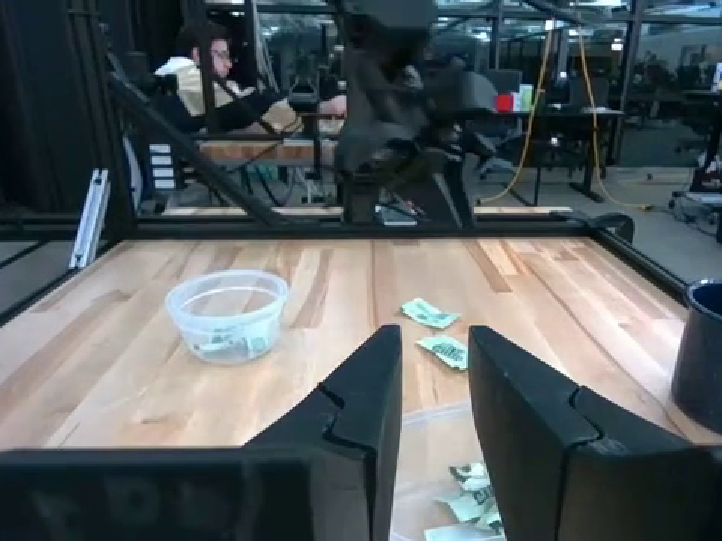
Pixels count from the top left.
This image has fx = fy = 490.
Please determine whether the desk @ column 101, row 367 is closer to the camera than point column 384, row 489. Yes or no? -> No.
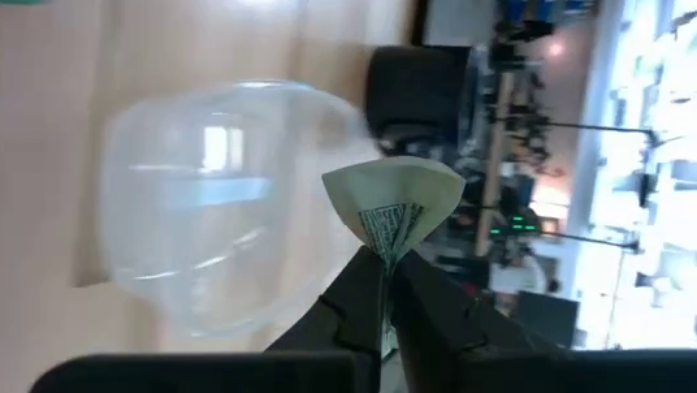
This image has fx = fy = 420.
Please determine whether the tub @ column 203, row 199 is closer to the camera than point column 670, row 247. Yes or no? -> Yes.
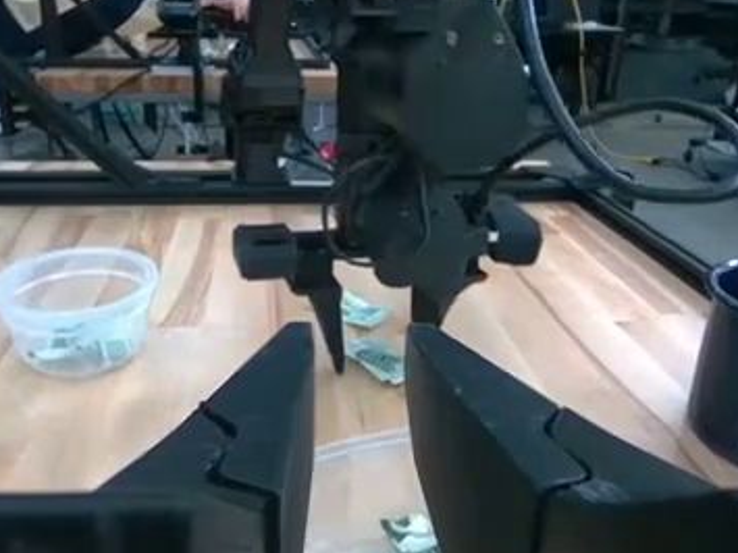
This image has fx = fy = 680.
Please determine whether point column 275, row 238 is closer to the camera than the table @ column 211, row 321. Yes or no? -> Yes.
